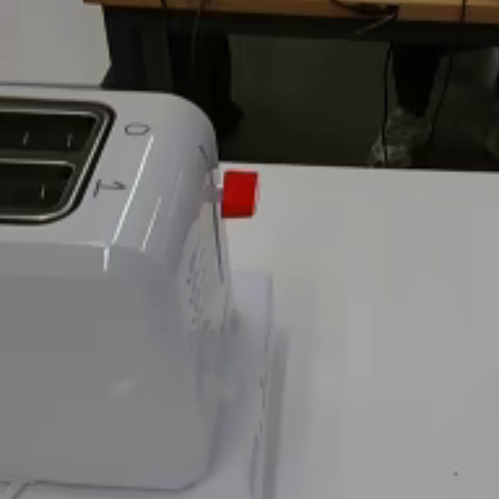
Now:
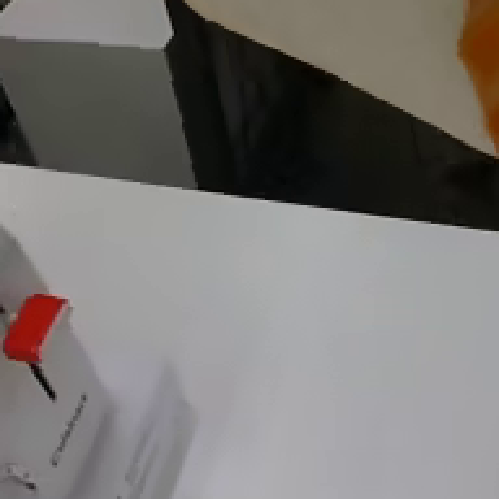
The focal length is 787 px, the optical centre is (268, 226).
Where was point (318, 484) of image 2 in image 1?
[417, 358]
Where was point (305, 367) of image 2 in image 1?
[374, 279]
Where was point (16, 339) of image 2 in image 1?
[228, 202]
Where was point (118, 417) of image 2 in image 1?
[245, 315]
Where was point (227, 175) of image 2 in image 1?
hidden
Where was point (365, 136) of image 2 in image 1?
hidden
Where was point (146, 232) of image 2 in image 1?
hidden
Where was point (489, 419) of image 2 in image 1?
out of view
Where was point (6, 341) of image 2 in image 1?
[218, 206]
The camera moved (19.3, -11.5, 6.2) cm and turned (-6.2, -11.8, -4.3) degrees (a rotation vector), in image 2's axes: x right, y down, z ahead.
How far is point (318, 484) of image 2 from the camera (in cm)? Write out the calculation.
Same point in image 1: (417, 358)
Lens distortion: small
Without the rotation = (417, 358) rotated by (6.2, 11.8, 4.3) degrees = (583, 294)
Disparity in x = 583 - 318 = 265 px
Pixels from centre = 583 - 268 = 315 px
Depth = (focal length · move right - pixels from centre · move ahead) / disparity = (787 · 19.3 - 315 · 6.2) / 265 = (15189.1 - 1953) / 265 = 13236.1 / 265 = 49.9 cm
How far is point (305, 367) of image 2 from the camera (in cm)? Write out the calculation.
Same point in image 1: (374, 279)
Lens distortion: small
Without the rotation = (374, 279) rotated by (6.2, 11.8, 4.3) degrees = (545, 209)
Disparity in x = 545 - 305 = 240 px
Pixels from centre = 545 - 268 = 277 px
Depth = (focal length · move right - pixels from centre · move ahead) / disparity = (787 · 19.3 - 277 · 6.2) / 240 = (15189.1 - 1717.4) / 240 = 13471.7 / 240 = 56.1 cm
